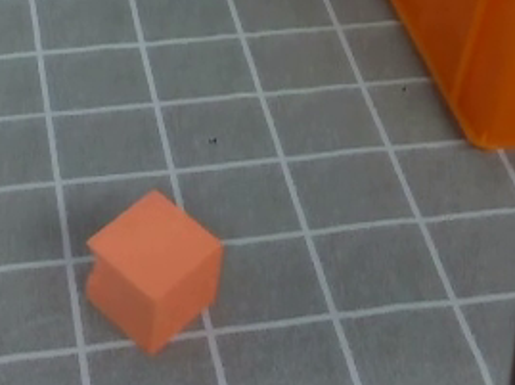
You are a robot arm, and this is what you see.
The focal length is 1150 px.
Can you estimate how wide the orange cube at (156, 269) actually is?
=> 4.9cm
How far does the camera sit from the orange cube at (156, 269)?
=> 42.4cm
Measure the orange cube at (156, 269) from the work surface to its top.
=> 3.7cm
